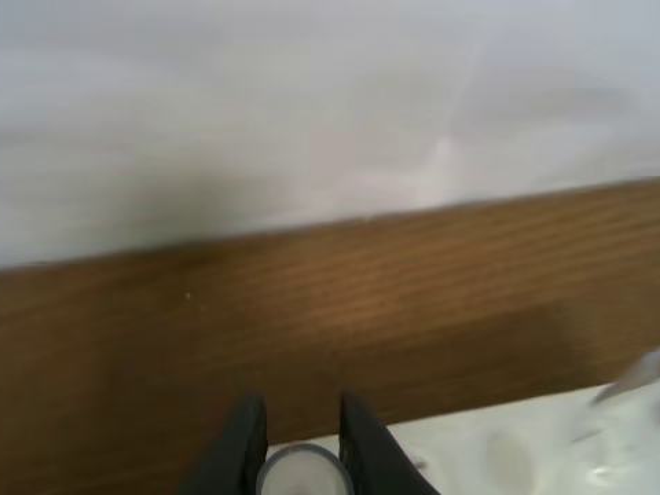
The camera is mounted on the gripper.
Q1. between the spot at [227, 103] and the spot at [473, 244] which is further from camera
A1. the spot at [473, 244]

Q2. between the spot at [413, 457] and the spot at [391, 387] which is further from camera
A2. the spot at [391, 387]

Q3. between the spot at [523, 172] and the spot at [303, 96] which is further from camera
A3. the spot at [523, 172]

Q4. Tell me the distance from the viewpoint to the spot at [382, 355]. Roughly is fine.
A4. 235 millimetres

Q5. Give the 3D distance separating the spot at [227, 103] and the spot at [303, 96]. Roughly is fine.
A5. 34 millimetres

